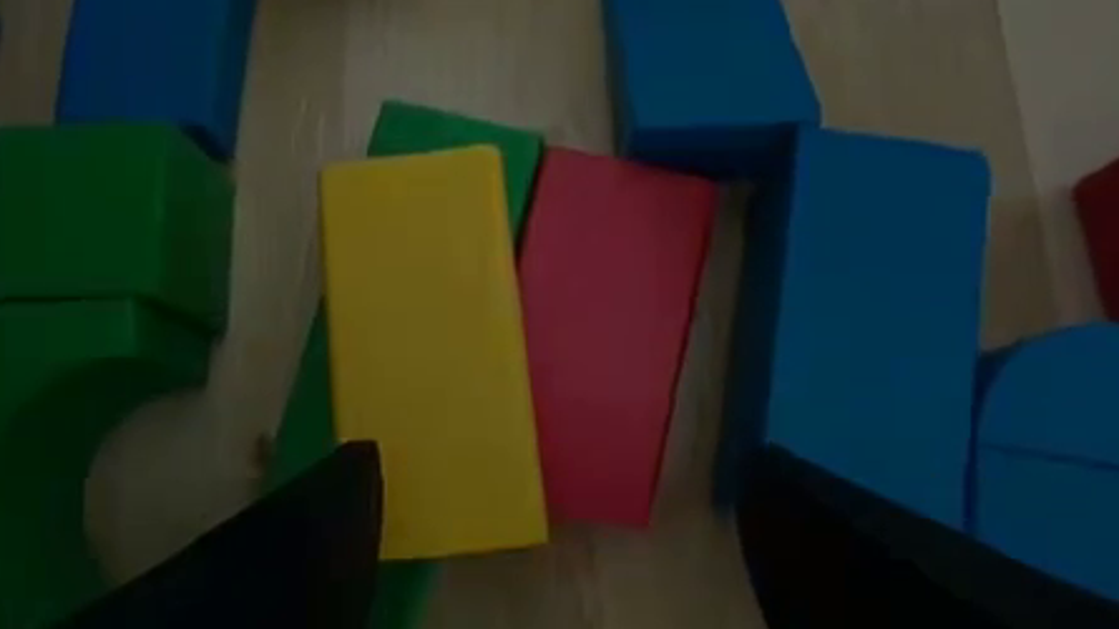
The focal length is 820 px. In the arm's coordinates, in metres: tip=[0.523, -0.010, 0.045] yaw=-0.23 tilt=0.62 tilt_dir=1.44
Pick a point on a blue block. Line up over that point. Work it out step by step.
Blue block: at (866, 315)
Spot straight below the gripper: (567, 488)
Error right in the image ≈ 0.044 m
Error up in the image ≈ 0.024 m
Image right, in the arm's axes = (cos(yaw), sin(yaw)) = (cos(-0.23), sin(-0.23)) = (0.974, -0.228)
Image up, in the arm's axes = (-sin(yaw), cos(yaw)) = (0.228, 0.974)
Move = error right × image right + error up × image up = 0.044 × (0.974, -0.228) + 0.024 × (0.228, 0.974) = (0.048, 0.013) m
Goal = tip + move = (0.523, -0.010) + (0.048, 0.013) = (0.571, 0.003) m
Distance to move = √(0.048² + 0.013²) = 0.050 m
Already lined up (within 0.02 m)? 0.050 ≥ 0.02, so no
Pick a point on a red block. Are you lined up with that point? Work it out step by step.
Red block: at (612, 328)
Spot straight below the gripper: (567, 488)
Error right in the image ≈ 0.008 m
Error up in the image ≈ 0.026 m
Image right, in the arm's axes = (cos(yaw), sin(yaw)) = (cos(-0.23), sin(-0.23)) = (0.974, -0.228)
Image up, in the arm's axes = (-sin(yaw), cos(yaw)) = (0.228, 0.974)
Move = error right × image right + error up × image up = 0.008 × (0.974, -0.228) + 0.026 × (0.228, 0.974) = (0.014, 0.024) m
Goal = tip + move = (0.523, -0.010) + (0.014, 0.024) = (0.537, 0.014) m
Distance to move = √(0.014² + 0.024²) = 0.028 m
Lined up (within 0.02 m)? 0.028 ≥ 0.02, so no
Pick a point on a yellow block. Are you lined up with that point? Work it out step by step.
Yellow block: at (433, 348)
Spot straight below the gripper: (567, 488)
Error right in the image ≈ -0.019 m
Error up in the image ≈ 0.020 m
Image right, in the arm's axes = (cos(yaw), sin(yaw)) = (cos(-0.23), sin(-0.23)) = (0.974, -0.228)
Image up, in the arm's axes = (-sin(yaw), cos(yaw)) = (0.228, 0.974)
Move = error right × image right + error up × image up = -0.019 × (0.974, -0.228) + 0.020 × (0.228, 0.974) = (-0.014, 0.024) m
Goal = tip + move = (0.523, -0.010) + (-0.014, 0.024) = (0.509, 0.014) m
Distance to move = √((-0.014)² + 0.024²) = 0.028 m
Lined up (within 0.02 m)? 0.028 ≥ 0.02, so no
